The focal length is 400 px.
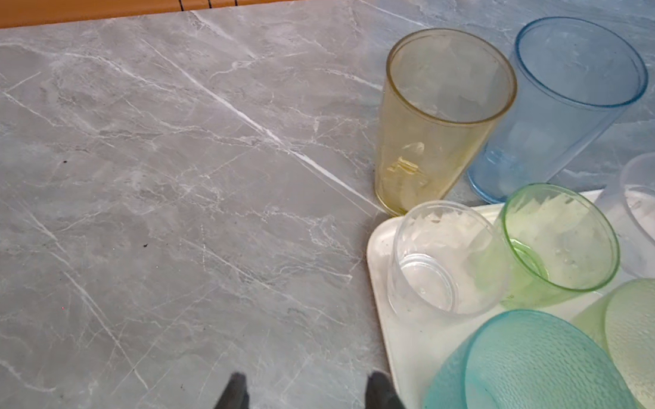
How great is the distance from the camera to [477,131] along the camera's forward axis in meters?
0.245

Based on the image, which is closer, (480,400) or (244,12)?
(480,400)

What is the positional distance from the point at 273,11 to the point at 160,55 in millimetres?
151

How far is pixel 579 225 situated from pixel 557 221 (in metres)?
0.016

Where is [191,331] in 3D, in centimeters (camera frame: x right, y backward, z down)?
(-10.6, -31.4, 9.1)

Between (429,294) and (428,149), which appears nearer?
(428,149)

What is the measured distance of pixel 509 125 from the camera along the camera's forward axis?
29.9 centimetres

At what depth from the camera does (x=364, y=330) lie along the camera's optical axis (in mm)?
323

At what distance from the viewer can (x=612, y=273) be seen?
264mm

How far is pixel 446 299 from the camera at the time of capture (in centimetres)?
32.2

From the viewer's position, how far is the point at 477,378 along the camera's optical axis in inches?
7.79

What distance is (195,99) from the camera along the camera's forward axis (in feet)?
1.383

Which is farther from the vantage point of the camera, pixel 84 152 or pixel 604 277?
pixel 84 152

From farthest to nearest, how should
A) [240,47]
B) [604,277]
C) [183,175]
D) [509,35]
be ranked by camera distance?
[509,35], [240,47], [183,175], [604,277]

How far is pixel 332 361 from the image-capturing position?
310 millimetres

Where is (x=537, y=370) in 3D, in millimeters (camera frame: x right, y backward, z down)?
(98, -201, 72)

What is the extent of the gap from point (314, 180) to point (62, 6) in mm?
404

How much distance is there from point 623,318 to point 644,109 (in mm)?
321

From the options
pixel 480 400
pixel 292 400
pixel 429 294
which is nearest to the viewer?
pixel 480 400

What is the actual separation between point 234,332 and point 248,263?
0.173 feet

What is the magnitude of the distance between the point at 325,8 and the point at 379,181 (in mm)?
272

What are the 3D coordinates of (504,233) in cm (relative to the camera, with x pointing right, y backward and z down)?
(11.6, -27.4, 1.6)

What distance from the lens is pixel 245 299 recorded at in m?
0.328
